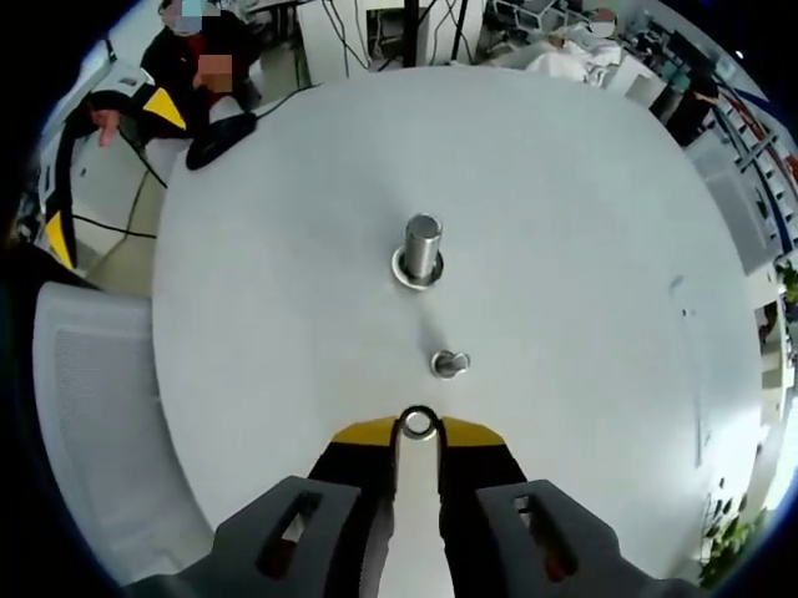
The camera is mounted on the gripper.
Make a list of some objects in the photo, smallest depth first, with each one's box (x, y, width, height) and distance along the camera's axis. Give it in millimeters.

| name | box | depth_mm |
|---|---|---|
| silver metal cylinder | [403, 214, 40, 66] | 129 |
| silver metal bolt | [431, 350, 39, 30] | 174 |
| black computer mouse | [186, 112, 71, 59] | 209 |

